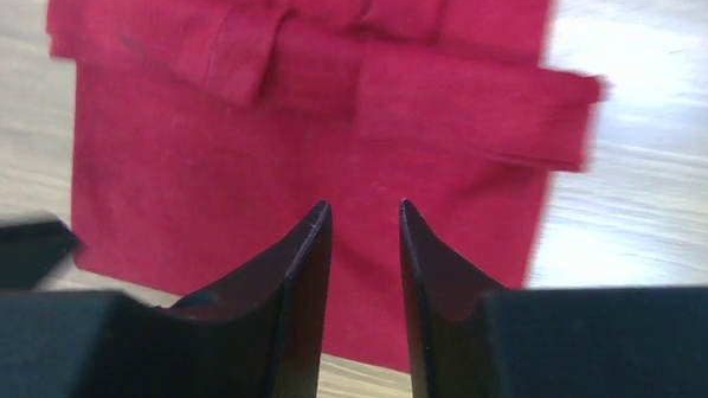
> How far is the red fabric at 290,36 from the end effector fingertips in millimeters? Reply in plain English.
The gap is 109 mm.
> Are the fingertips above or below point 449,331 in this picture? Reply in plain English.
The fingertips appear above point 449,331 in the picture.
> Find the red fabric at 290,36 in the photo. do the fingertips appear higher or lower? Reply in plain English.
The fingertips are lower in the photo.
